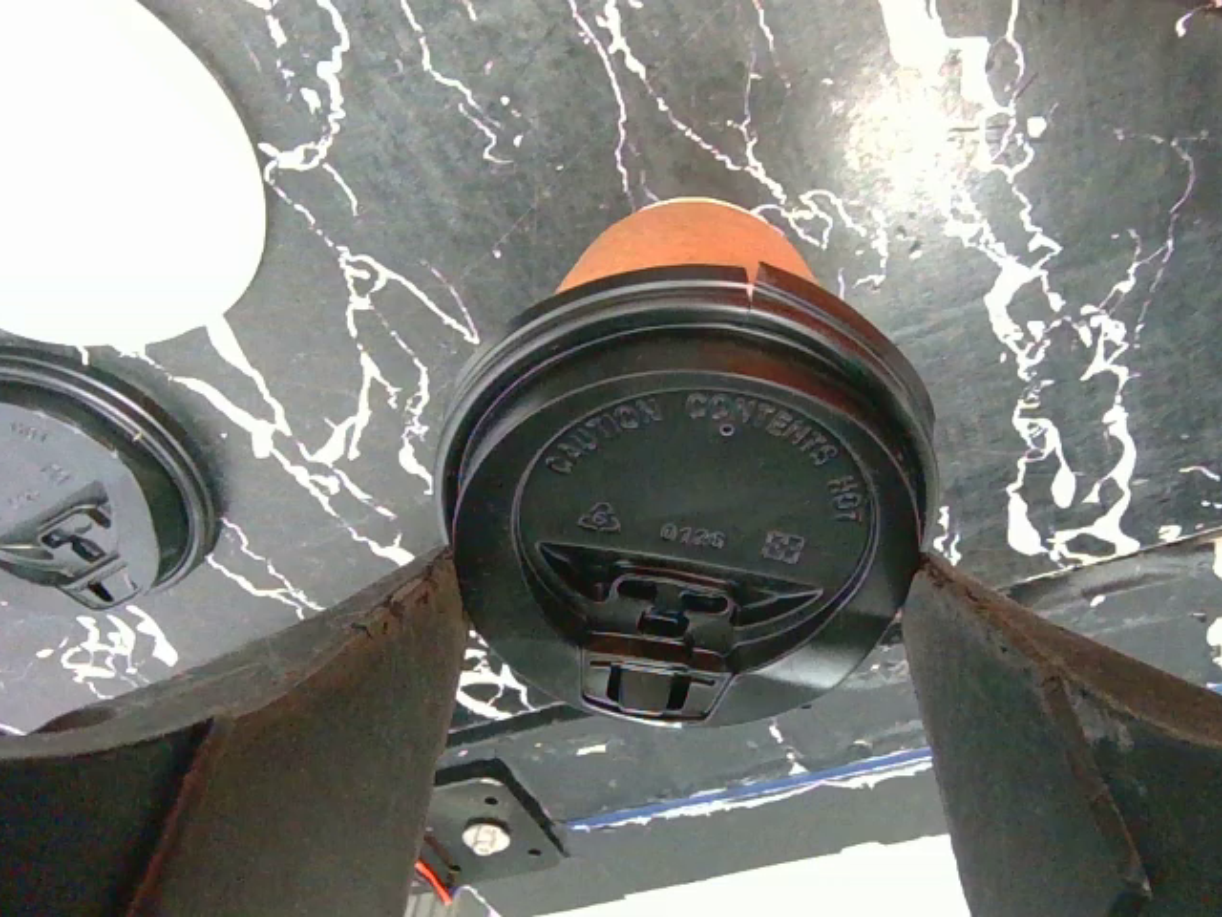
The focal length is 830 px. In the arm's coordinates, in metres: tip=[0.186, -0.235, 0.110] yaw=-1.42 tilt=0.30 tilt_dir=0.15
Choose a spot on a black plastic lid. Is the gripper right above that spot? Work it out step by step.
Black plastic lid: at (52, 472)
Spot straight below the gripper: (684, 564)
Gap right in the image ≈ -0.183 m
Gap up in the image ≈ -0.032 m (as if seen from straight overhead; perspective puts the point's pixel above the landing spot)
Image right, in the arm's axes = (cos(yaw), sin(yaw)) = (cos(-1.42), sin(-1.42)) = (0.150, -0.989)
Image up, in the arm's axes = (-sin(yaw), cos(yaw)) = (0.989, 0.150)
Move = gap right · image right + gap up · image up = -0.183 · (0.150, -0.989) + (-0.032) · (0.989, 0.150) = (-0.059, 0.176) m
Goal = tip + move = (0.186, -0.235) + (-0.059, 0.176) = (0.127, -0.059) m
Length of the move = √((-0.059)² + 0.176²) = 0.186 m
Lined up (within 0.02 m)? 0.186 ≥ 0.02, so no
